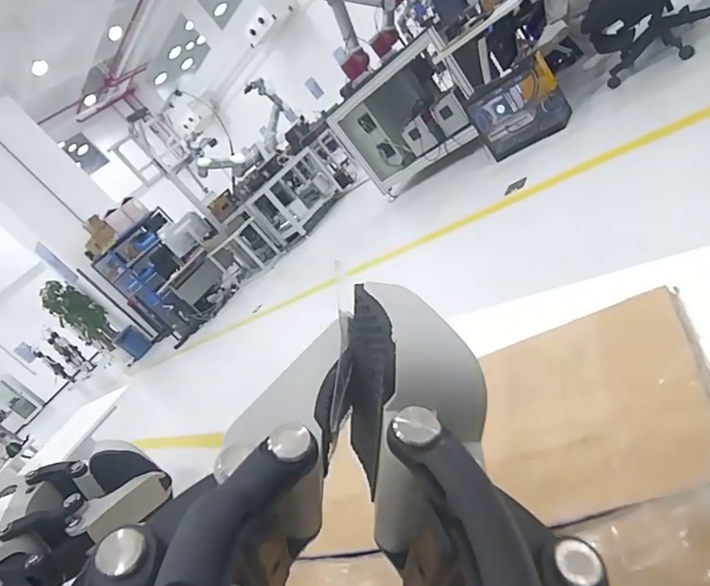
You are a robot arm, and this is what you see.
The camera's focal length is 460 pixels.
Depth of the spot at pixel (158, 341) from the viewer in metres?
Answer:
6.01
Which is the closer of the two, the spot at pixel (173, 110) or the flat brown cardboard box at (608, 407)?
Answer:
flat brown cardboard box at (608, 407)
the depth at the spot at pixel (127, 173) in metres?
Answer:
6.46
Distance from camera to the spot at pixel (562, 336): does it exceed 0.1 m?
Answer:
yes
